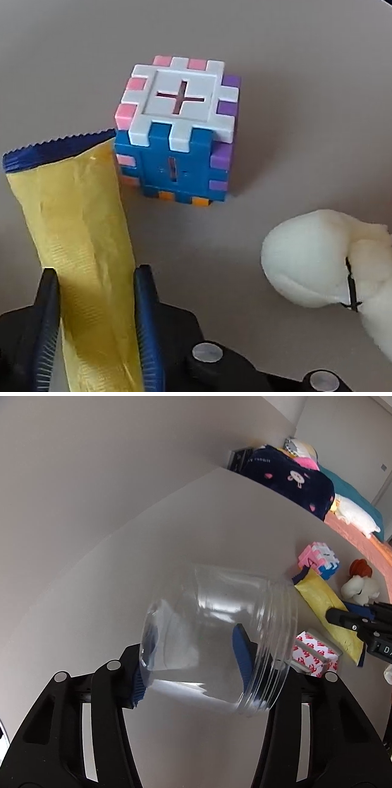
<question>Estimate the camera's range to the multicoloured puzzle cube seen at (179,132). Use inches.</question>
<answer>4.7 inches</answer>
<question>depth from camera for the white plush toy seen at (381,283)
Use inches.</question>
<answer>3.9 inches</answer>
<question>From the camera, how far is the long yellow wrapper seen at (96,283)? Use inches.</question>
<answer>4.2 inches</answer>
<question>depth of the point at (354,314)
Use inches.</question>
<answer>5.0 inches</answer>
